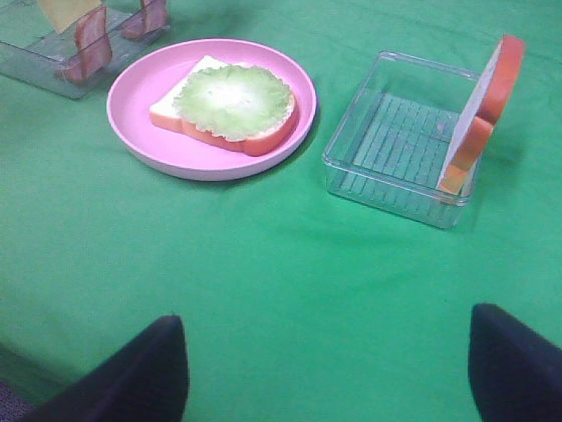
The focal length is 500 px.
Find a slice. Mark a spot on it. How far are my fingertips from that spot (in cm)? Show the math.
Where the fingertips would meet: at (321, 344), depth ≈ 12.0 cm
Slice: at (235, 111), depth ≈ 49.4 cm
Ahead = object depth − fingertip depth = 49.4 − 12.0 = 37.4 cm
Right of the fingertips ≈ -8.4 cm
Down from the fingertips ≈ -13.2 cm
Straight-line distance = √(ahead² + right² + down²) = √(37.4² + (-8.4)² + (-13.2)²) = 40.5 cm
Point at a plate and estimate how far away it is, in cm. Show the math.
Pixel: (171, 152)
Opposite edges: (107, 109), (315, 109)
Size in the image = 315 − 107 = 208 px
True size ≈ 20.2 cm
Depth = focal length × true size ÷ size in the image = 500 × 20.2 ÷ 208 = 48.6 cm
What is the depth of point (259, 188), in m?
0.469
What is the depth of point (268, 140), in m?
0.485
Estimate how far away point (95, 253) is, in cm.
41.2
